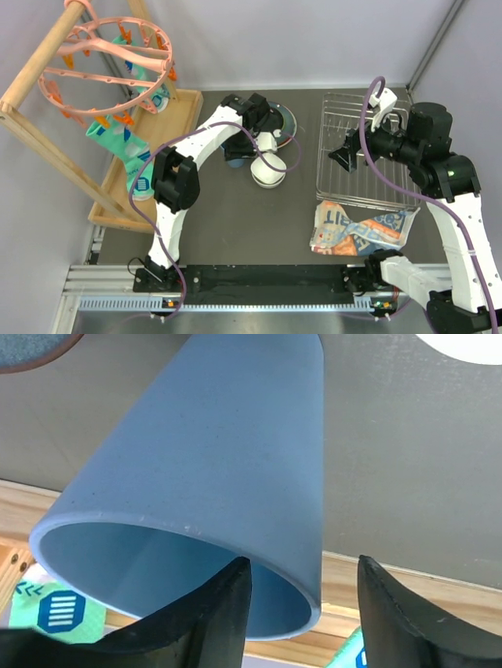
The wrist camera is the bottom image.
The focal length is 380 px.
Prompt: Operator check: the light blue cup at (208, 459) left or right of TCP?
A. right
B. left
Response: B

